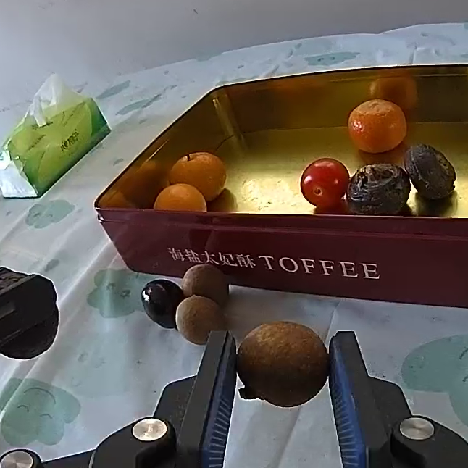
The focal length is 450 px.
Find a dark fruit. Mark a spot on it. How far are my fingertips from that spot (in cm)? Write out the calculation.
Where the fingertips would meet: at (285, 354), depth ≈ 12.9 cm
Dark fruit: at (378, 187), depth ≈ 24.4 cm
Ahead = object depth − fingertip depth = 24.4 − 12.9 = 11.5 cm
Right of the fingertips ≈ 5.3 cm
Down from the fingertips ≈ -6.1 cm
Total distance = √(ahead² + right² + down²) = √(11.5² + 5.3² + (-6.1)²) = 14.1 cm
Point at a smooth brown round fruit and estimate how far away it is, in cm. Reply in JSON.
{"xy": [282, 361], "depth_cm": 11.0}
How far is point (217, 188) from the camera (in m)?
0.313
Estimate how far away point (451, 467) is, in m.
0.064
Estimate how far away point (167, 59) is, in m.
0.872
